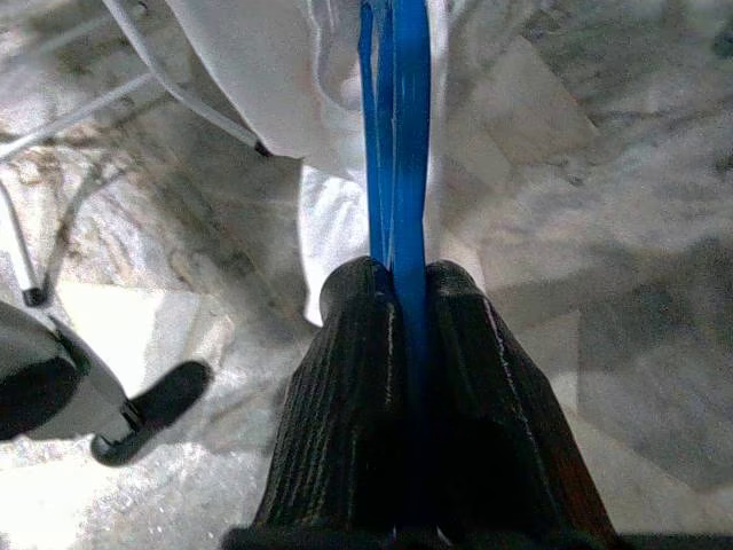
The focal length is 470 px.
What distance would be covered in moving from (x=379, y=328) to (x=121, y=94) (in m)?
0.857

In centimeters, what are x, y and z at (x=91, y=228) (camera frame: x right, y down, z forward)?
(-47.4, -7.3, 79.4)

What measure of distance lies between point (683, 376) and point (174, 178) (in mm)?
873

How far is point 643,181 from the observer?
808 mm

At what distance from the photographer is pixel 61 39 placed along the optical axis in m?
0.978

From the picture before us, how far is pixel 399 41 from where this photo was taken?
0.239 ft

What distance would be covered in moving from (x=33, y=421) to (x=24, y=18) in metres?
1.079

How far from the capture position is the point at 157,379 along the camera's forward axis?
683 millimetres

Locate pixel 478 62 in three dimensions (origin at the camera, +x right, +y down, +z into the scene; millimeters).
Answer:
(225, -421, 931)

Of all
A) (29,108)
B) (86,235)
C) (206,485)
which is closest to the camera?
(206,485)

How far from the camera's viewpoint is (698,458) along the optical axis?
0.608 m

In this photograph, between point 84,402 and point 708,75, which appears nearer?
point 84,402

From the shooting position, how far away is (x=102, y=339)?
71.3 cm

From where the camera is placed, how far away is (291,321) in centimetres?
72.0

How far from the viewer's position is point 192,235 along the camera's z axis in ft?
2.568

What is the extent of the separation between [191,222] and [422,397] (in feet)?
2.600

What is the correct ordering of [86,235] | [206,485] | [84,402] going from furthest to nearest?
[86,235] → [206,485] → [84,402]

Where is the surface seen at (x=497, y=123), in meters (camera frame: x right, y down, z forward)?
(0.247, -0.278, 0.869)

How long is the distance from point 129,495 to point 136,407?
11.7 cm

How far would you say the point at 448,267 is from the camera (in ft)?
0.274

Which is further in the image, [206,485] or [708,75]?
[708,75]

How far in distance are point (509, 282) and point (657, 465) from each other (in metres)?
0.311

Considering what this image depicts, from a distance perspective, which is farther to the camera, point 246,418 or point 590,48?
point 590,48
